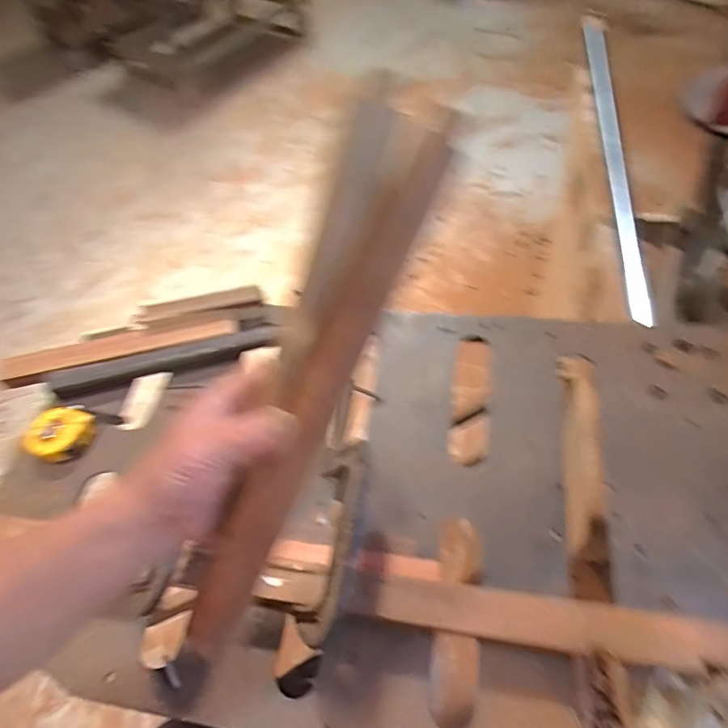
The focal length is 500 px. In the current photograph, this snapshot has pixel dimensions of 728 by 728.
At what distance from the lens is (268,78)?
2546 millimetres

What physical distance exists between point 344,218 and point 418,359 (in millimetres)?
408

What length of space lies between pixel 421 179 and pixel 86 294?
2068 mm

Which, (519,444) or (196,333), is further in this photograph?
(196,333)

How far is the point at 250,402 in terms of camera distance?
30.8 cm

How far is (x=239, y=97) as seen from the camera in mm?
2522

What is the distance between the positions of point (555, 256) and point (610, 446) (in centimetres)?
119.0

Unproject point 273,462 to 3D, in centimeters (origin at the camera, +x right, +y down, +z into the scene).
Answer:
(-5.4, 5.8, 29.8)

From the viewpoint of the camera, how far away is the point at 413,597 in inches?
18.55

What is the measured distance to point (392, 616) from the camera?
0.464m

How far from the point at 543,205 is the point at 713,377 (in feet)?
4.730

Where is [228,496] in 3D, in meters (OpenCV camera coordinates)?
(-0.083, 0.081, 0.309)

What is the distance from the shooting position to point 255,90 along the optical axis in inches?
100.59

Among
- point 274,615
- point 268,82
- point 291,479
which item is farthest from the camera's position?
point 268,82

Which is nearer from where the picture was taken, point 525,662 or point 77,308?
point 525,662

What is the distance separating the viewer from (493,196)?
1.942 m

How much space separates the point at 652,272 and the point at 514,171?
0.882 m

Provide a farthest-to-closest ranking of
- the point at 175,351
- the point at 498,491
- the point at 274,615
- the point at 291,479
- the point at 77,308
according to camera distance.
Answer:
the point at 77,308
the point at 175,351
the point at 498,491
the point at 274,615
the point at 291,479

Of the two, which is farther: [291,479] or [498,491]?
[498,491]

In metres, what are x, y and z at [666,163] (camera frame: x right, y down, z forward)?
(0.883, -0.585, 1.468)

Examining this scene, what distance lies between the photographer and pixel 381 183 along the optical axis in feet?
0.897

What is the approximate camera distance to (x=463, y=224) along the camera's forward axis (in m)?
1.940

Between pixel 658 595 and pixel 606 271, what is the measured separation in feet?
1.998
